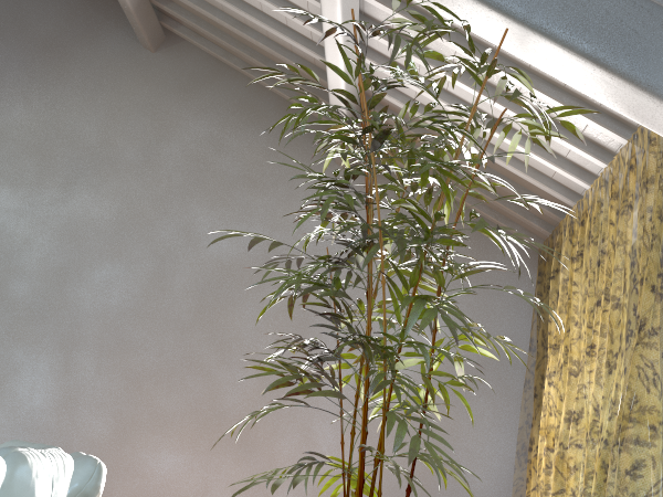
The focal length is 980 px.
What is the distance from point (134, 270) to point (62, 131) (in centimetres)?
140

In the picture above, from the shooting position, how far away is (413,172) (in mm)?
3578

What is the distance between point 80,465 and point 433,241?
1.47m

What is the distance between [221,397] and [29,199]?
7.78ft

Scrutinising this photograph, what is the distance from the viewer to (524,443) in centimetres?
1741

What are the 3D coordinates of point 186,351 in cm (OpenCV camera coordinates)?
(-118, 84, 786)

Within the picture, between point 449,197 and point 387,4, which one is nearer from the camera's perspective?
point 449,197

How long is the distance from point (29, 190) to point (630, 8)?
19.4 feet

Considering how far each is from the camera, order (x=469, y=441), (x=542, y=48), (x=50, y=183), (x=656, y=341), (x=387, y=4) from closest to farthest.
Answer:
(x=542, y=48), (x=387, y=4), (x=469, y=441), (x=50, y=183), (x=656, y=341)

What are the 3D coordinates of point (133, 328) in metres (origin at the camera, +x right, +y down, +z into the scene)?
(-1.62, 0.66, 7.92)

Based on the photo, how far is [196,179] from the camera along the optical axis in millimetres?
8167

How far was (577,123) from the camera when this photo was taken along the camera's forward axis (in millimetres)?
5498

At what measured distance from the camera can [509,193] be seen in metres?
7.19

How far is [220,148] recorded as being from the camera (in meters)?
8.22

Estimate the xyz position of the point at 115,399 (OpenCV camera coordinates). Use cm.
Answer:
(-174, 122, 780)

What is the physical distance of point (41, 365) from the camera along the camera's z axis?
25.8 ft

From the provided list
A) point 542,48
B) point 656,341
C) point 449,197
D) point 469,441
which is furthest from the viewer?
point 656,341

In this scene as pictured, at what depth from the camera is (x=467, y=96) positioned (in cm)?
604

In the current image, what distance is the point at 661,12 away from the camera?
3.54m

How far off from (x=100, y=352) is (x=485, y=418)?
3110mm

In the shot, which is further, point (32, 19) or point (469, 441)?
point (32, 19)

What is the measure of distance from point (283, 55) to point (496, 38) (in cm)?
358
